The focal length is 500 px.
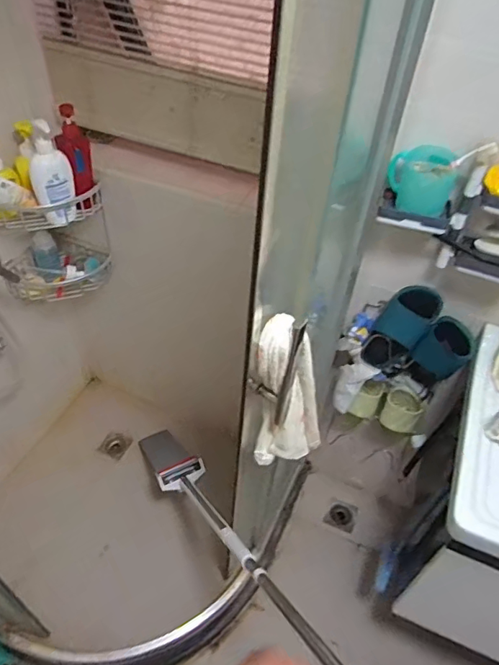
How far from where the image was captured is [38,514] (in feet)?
4.524

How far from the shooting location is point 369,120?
86.7 centimetres

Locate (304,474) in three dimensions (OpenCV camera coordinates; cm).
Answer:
(18.6, 47.6, 166.8)

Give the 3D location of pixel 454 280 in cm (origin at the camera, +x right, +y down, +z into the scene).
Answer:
(40.3, -10.2, 97.9)

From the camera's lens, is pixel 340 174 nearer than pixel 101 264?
Yes

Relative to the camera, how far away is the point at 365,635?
1.414 m

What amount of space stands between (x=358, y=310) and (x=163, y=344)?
0.586 meters

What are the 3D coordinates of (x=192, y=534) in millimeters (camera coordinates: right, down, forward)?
(-178, 633, 1551)

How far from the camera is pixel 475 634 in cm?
110.9

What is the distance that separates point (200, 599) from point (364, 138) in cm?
130.5

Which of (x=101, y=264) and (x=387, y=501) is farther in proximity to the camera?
(x=387, y=501)

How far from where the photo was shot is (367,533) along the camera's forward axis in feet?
5.318

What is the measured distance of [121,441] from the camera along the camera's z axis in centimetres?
185.6

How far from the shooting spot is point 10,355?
143.2 centimetres

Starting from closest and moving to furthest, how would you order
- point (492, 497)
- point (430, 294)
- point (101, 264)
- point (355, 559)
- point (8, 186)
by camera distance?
point (492, 497), point (430, 294), point (8, 186), point (101, 264), point (355, 559)

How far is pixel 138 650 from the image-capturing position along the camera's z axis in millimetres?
1366

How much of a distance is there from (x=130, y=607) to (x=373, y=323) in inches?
40.97

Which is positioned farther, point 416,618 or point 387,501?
point 387,501

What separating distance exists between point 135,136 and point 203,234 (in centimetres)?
29.8

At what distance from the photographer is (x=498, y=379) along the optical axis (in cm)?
101.9

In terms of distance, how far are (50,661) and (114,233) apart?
1147 millimetres

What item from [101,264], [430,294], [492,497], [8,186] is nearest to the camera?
[492,497]

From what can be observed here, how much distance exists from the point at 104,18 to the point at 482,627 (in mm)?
1679
